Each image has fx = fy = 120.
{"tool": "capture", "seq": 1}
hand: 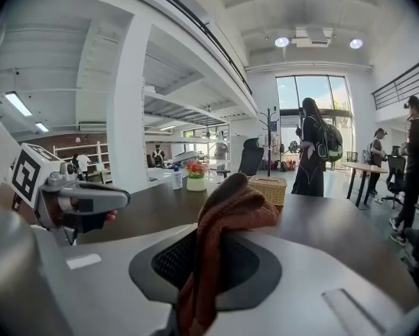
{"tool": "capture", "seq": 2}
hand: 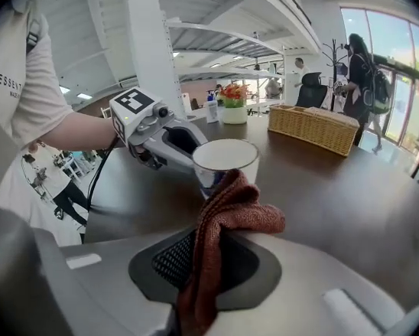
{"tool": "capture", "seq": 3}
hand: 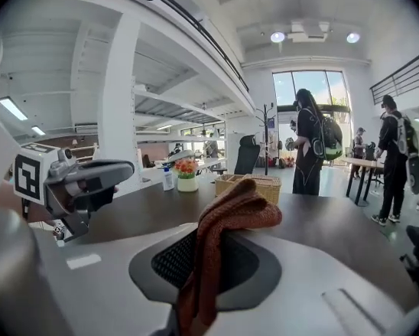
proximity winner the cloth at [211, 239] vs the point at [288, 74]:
The cloth at [211, 239]
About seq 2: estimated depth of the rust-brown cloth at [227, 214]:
0.085 m
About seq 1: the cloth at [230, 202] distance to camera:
0.087 m
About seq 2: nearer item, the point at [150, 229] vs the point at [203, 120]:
The point at [150, 229]
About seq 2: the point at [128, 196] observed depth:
0.229 m
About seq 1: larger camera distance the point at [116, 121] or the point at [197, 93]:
The point at [197, 93]
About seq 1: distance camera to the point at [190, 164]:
0.654 m
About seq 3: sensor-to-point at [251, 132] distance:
4.664 m
